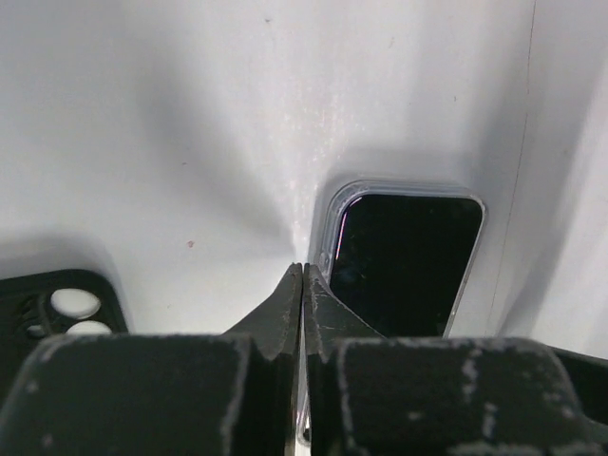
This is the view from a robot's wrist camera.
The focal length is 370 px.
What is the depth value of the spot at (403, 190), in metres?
Maybe 0.157 m.
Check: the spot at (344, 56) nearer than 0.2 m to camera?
Yes
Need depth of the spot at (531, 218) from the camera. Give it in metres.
About 0.188 m.
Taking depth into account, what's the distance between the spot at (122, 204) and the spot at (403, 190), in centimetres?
I get 11.1 cm.
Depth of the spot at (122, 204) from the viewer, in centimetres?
That's 13.4 cm.
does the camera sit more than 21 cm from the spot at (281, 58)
No
